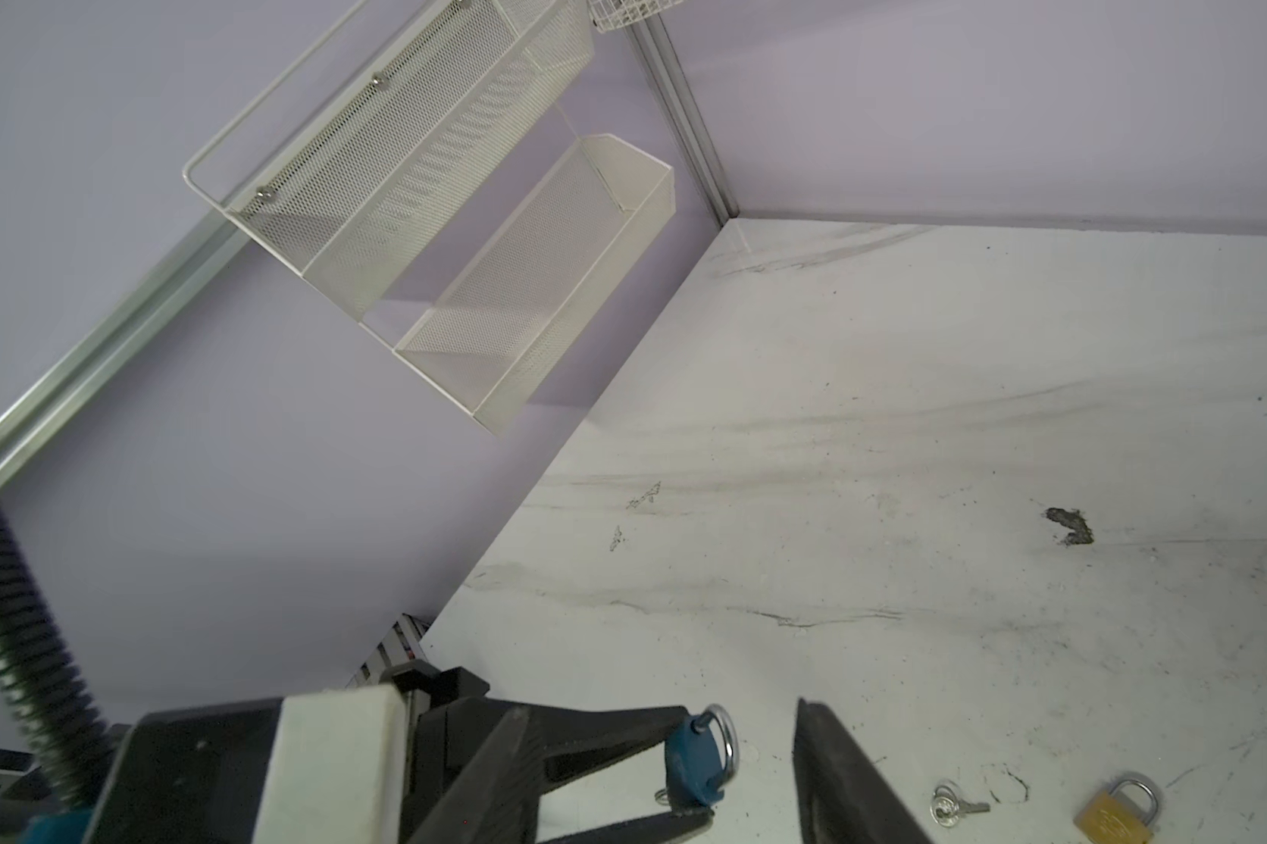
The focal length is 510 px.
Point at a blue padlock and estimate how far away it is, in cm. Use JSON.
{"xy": [693, 767], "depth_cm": 16.7}
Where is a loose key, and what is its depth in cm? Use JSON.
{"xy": [954, 806], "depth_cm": 31.2}
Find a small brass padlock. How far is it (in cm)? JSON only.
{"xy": [1115, 822], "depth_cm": 27.3}
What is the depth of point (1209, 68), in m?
0.36
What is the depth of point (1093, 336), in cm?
42.0
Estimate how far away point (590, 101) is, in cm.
62.5
